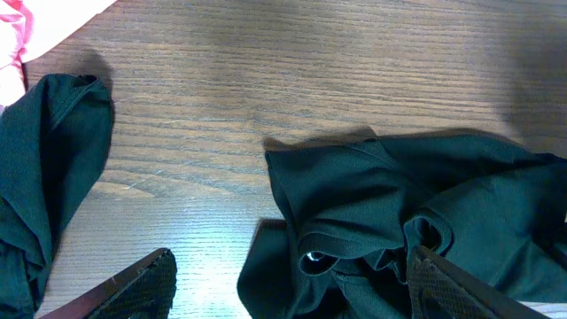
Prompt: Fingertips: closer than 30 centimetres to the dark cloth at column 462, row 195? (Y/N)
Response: Y

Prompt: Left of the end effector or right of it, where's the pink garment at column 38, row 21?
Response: Left, judging by the image.

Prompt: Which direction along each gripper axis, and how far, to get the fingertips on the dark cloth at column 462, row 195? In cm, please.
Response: Move the gripper 15.8 centimetres right, 6.9 centimetres down and 14.5 centimetres forward.

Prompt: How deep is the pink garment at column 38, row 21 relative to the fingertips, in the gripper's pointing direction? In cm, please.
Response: Estimated 19.3 centimetres.

